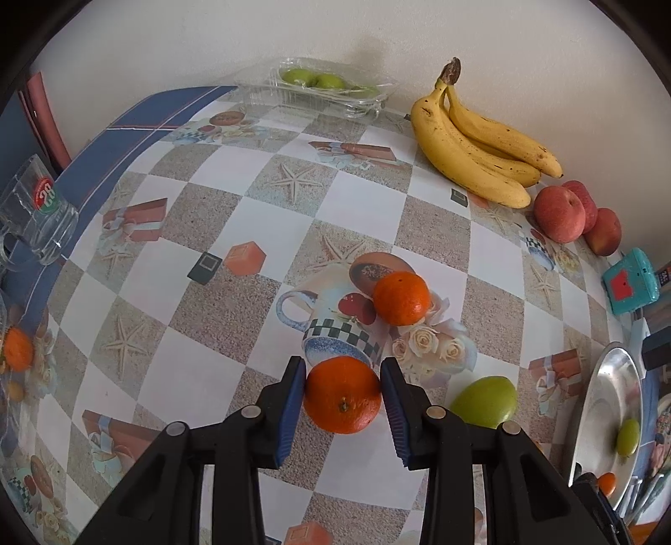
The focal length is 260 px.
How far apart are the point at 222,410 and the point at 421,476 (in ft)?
0.447

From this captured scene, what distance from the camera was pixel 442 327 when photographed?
17.7 cm

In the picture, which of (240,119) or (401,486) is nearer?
(401,486)

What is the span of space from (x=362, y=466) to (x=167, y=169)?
1.054 feet

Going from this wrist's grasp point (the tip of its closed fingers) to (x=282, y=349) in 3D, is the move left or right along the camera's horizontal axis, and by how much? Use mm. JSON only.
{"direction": "left", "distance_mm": 37}

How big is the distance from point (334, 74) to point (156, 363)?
15.76 inches

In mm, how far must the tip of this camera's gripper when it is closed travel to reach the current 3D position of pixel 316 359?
33

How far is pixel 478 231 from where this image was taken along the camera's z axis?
8.51 inches

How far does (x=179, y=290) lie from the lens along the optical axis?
0.541 ft

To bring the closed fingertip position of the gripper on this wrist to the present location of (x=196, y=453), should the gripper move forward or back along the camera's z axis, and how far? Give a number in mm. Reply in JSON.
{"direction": "back", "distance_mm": 69}

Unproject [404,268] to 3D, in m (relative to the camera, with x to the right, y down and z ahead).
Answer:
(0.050, -0.021, 0.192)

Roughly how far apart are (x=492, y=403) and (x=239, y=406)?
15.5cm

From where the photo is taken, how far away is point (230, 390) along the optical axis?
0.472 feet

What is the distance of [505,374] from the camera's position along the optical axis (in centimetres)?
16.7

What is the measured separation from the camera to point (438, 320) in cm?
17.9

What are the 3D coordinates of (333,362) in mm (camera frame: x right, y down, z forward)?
(-3, 32, 120)

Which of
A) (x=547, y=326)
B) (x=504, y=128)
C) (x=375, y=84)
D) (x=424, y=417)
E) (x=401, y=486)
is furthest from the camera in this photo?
(x=375, y=84)

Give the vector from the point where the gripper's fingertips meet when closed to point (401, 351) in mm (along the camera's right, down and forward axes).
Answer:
(42, 3, 37)

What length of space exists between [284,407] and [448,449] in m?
0.055

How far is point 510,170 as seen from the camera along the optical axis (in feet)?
0.758

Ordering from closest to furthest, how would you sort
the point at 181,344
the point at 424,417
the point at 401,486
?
the point at 424,417
the point at 401,486
the point at 181,344

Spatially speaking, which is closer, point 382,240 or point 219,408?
point 219,408

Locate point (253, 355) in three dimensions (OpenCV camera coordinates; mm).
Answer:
(-56, 39, 155)

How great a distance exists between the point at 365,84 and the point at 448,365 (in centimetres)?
33.8

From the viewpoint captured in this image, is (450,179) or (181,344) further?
(450,179)

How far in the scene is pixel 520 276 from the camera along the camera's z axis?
0.667 feet

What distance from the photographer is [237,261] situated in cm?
17.9
